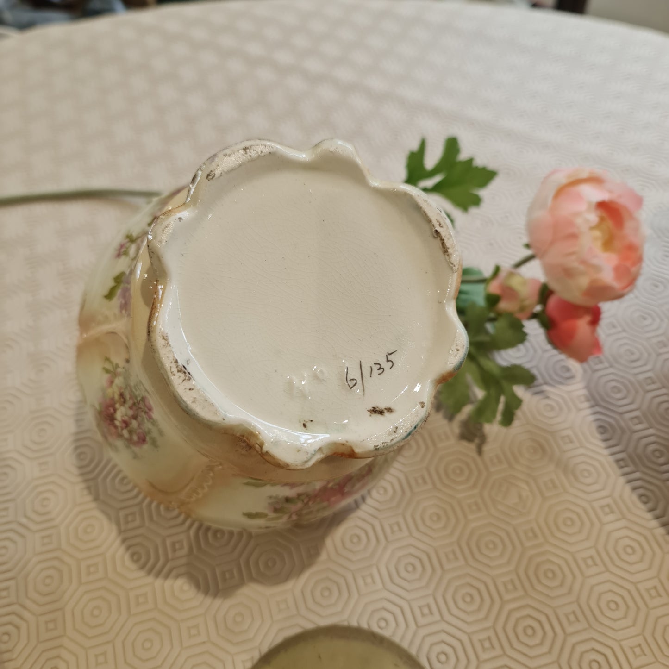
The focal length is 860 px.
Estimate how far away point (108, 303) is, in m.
0.302
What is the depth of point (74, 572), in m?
0.347
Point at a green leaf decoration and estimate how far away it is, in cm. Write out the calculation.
Position in the image: (450, 174)
Endpoints: (407, 156), (484, 187)
Apparent span = √((484 - 407)² + (187 - 156)²) = 83 px
True span ≈ 3.6 cm
Depth = focal length · true span / apparent span = 860 · 3.6 / 83 = 37.3 cm
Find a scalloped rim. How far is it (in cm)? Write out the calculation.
Position in the image: (252, 423)
Endpoints: (216, 153), (350, 455)
Apparent span = √((350 - 216)² + (455 - 153)²) = 330 px
True span ≈ 10.2 cm
Depth = focal length · true span / apparent span = 860 · 10.2 / 330 = 26.6 cm
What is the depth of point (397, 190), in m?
0.292
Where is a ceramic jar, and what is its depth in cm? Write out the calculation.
Position in the image: (270, 333)
Endpoints: (128, 475), (419, 191)
Apparent span = √((419 - 128)² + (475 - 191)²) = 407 px
True span ≈ 13.3 cm
Depth = focal length · true span / apparent span = 860 · 13.3 / 407 = 28.1 cm
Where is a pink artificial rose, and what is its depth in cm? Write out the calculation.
Position in the image: (586, 235)
Endpoints: (568, 170), (605, 301)
Apparent span = √((605 - 568)² + (301 - 170)²) = 136 px
True span ≈ 5.3 cm
Depth = focal length · true span / apparent span = 860 · 5.3 / 136 = 33.5 cm
